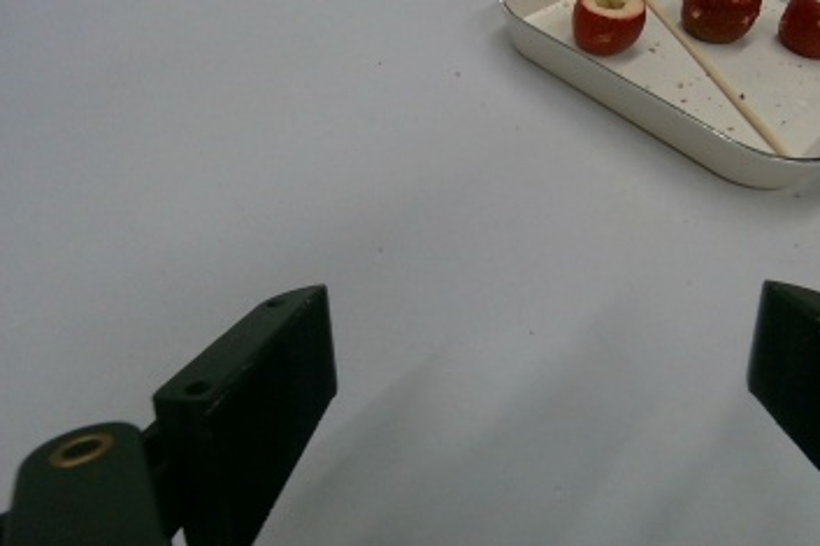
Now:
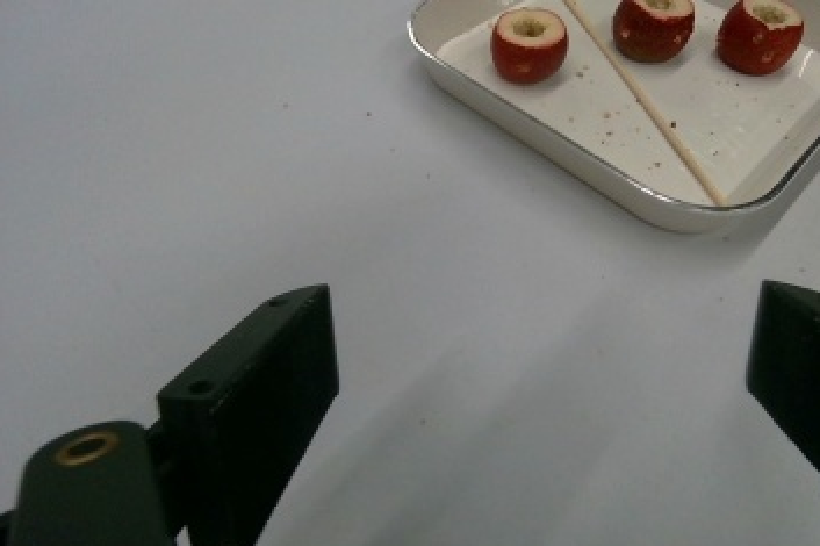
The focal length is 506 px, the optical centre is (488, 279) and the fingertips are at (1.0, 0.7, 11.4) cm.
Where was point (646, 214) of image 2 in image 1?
[725, 169]
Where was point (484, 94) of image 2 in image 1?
[571, 53]
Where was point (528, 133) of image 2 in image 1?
[611, 91]
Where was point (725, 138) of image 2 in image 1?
[791, 110]
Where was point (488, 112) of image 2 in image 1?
[571, 75]
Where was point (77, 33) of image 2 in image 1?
out of view
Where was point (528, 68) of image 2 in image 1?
[609, 38]
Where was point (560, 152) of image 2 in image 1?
[643, 107]
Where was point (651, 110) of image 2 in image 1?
[721, 83]
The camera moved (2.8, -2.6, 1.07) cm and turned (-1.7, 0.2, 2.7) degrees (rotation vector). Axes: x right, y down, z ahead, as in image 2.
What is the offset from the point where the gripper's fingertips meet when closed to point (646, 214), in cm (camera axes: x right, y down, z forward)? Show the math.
Same point in image 1: (725, 169)
Lens distortion: small
With the camera's turn undone = (725, 169) rotated by (1.7, -0.2, -2.7) degrees = (719, 142)
Shift in x = 719 - 646 = 73 px
Pixels from centre = 719 - 488 = 231 px
Depth = (focal length × move right - pixels from centre × move ahead) / shift = (506 × 2.8 - 231 × 1.07) / 73 = (1416.8 - 247.17) / 73 = 1169.63 / 73 = 16.0 cm
Right of the camera = (x - centre x) × depth / focal length = (646 - 488) × 16.0 / 506 = 5.0 cm
Down from the camera = (y - centre y) × depth / focal length = (214 - 279) × 16.0 / 506 = -2.1 cm
From the fingertips = (right, down, depth) - fingertips = (5.0, -2.1, 16.0) - (1.0, 0.7, 11.4) = (4.0, -2.8, 4.6) cm
Between the fingers? no
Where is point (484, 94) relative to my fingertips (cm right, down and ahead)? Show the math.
Same point in image 1: (571, 53)
Lens distortion: small
With the camera's turn undone = (571, 53) rotated by (1.7, -0.2, -2.7) degrees = (559, 31)
Shift in x = 559 - 484 = 75 px
Pixels from centre = 559 - 488 = 71 px
Depth = (focal length × move right - pixels from centre × move ahead) / shift = (506 × 2.8 - 71 × 1.07) / 75 = (1416.8 - 75.97) / 75 = 1340.83 / 75 = 17.9 cm
Right of the camera = (x - centre x) × depth / focal length = (484 - 488) × 17.9 / 506 = -0.1 cm
Down from the camera = (y - centre y) × depth / focal length = (94 - 279) × 17.9 / 506 = -6.5 cm
From the fingertips = (right, down, depth) - fingertips = (-0.1, -6.5, 17.9) - (1.0, 0.7, 11.4) = (-1.1, -7.2, 6.5) cm
Between the fingers? no
